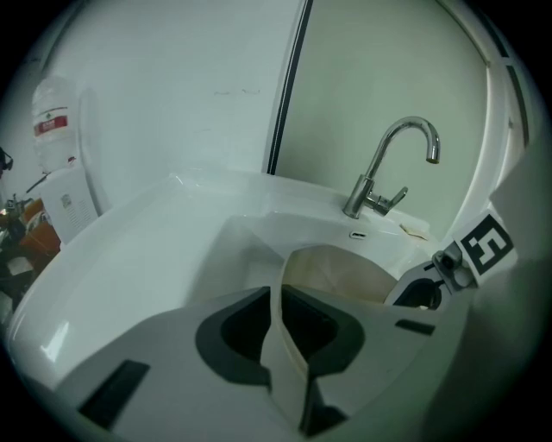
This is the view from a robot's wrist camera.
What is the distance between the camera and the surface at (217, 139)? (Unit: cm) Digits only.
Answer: 28.0
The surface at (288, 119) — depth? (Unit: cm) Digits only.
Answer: 38.0
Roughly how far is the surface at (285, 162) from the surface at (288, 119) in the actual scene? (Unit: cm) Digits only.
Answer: 15.3
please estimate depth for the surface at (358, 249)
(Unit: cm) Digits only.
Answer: 30.5
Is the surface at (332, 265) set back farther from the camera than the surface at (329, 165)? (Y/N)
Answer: N
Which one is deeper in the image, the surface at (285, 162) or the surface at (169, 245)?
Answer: surface at (285, 162)
